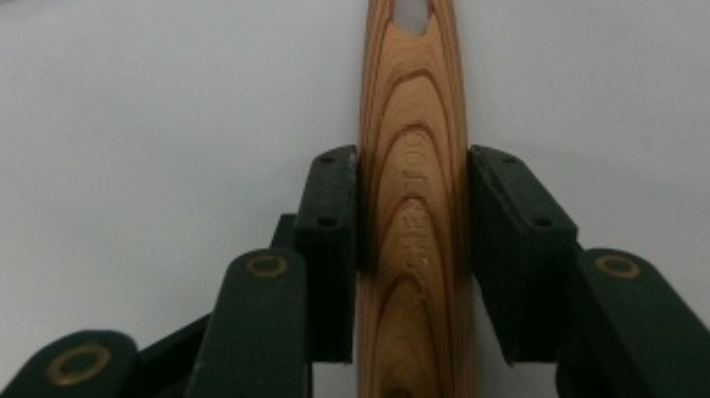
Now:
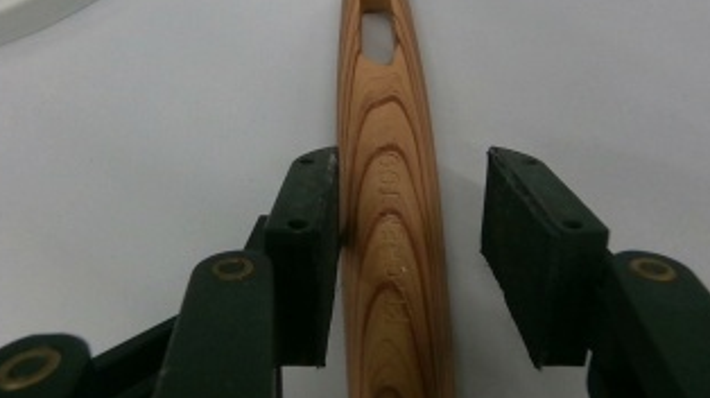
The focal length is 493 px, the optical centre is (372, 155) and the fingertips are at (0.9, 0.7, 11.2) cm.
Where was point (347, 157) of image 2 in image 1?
[369, 134]
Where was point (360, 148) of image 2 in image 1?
[384, 125]
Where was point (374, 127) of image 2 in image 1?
[401, 103]
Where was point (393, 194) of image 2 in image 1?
[417, 177]
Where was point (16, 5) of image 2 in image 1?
out of view
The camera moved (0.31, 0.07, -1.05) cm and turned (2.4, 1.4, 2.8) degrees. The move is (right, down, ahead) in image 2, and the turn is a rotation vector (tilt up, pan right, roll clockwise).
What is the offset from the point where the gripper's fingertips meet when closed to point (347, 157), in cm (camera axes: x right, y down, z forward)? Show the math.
Match in image 1: (369, 134)
Lens distortion: small
Corrected for the turn = (369, 134) rotated by (-2.4, -1.4, -2.8) degrees = (356, 155)
Disparity in x = 356 - 347 = 9 px, too small to triangulate
Depth ~ 9.8 cm
Right of the camera = (x - centre x) * depth / focal length = (347 - 372) * 9.8 / 493 = -0.5 cm
Down from the camera = (y - centre y) * depth / focal length = (157 - 155) * 9.8 / 493 = 0.0 cm
Offset = (right, down, depth) - fingertips = (-0.5, 0.0, 9.8) - (0.9, 0.7, 11.2) = (-1.4, -0.7, -1.4) cm
Between the fingers? maybe
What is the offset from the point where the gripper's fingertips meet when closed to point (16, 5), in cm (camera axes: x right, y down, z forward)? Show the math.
Match in image 1: out of view, so can't triangulate
Depth ~ 13.4 cm
Right of the camera = (x - centre x) * depth / focal length = (16 - 372) * 13.4 / 493 = -9.7 cm
Down from the camera = (y - centre y) * depth / focal length = (5 - 155) * 13.4 / 493 = -4.1 cm
Offset = (right, down, depth) - fingertips = (-9.7, -4.1, 13.4) - (0.9, 0.7, 11.2) = (-10.6, -4.8, 2.2) cm
Between the fingers? no
